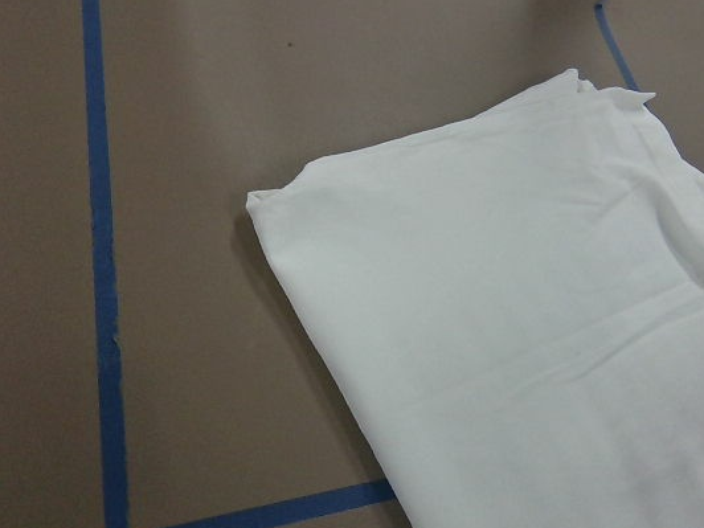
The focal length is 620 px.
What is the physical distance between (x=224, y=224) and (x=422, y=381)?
0.448 feet

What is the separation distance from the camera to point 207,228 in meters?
0.335

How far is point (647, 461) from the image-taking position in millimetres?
330

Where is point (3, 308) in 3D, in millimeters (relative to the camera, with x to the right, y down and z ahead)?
(-161, 21, 292)

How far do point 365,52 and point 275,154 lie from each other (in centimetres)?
11.4

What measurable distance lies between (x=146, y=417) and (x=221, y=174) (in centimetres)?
14.0

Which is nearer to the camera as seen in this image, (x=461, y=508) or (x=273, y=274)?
(x=461, y=508)

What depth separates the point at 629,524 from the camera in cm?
31.1

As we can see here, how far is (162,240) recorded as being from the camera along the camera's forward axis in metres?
0.326

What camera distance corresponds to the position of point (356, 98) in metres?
0.405

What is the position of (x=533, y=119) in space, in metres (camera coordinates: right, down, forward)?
(0.131, -0.104, 0.435)

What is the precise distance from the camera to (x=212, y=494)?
277 millimetres

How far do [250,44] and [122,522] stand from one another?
0.946 feet

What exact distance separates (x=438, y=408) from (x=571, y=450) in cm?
7.6

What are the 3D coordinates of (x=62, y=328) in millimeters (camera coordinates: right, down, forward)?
(-135, 30, 294)

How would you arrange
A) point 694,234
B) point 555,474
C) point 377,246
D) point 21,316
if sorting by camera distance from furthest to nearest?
point 694,234 → point 377,246 → point 555,474 → point 21,316

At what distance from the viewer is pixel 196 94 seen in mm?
373

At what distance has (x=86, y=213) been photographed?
32.3 centimetres

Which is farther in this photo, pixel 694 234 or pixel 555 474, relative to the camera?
pixel 694 234

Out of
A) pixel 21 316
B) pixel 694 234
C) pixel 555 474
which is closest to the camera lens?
pixel 21 316

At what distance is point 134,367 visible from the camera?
294 millimetres

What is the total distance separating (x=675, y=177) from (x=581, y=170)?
0.082 metres

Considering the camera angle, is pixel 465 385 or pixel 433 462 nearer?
pixel 433 462
